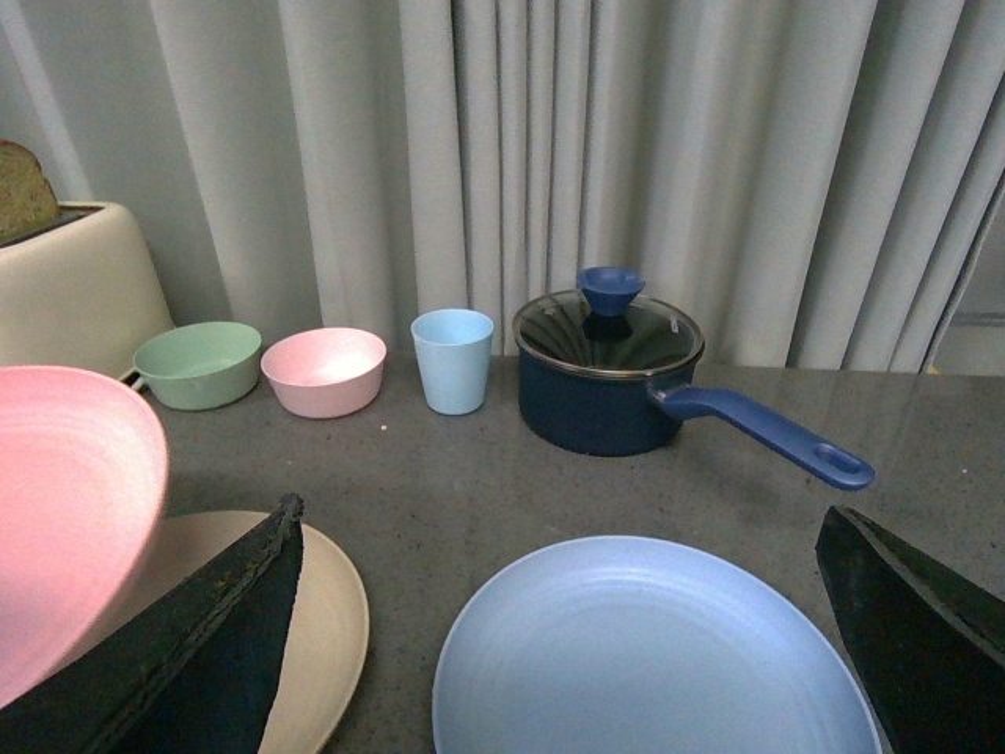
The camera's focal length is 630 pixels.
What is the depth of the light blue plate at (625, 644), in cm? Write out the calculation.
Real size ≈ 22.0 cm
Opposite edges: (445, 645), (829, 645)
Size in pixels = 829 - 445 = 384 px
Distance = focal length * real size / size in pixels = 630 * 22.0 / 384 = 36.1 cm
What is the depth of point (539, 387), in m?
0.561
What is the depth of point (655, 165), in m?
0.637
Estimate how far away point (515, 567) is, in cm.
40.2
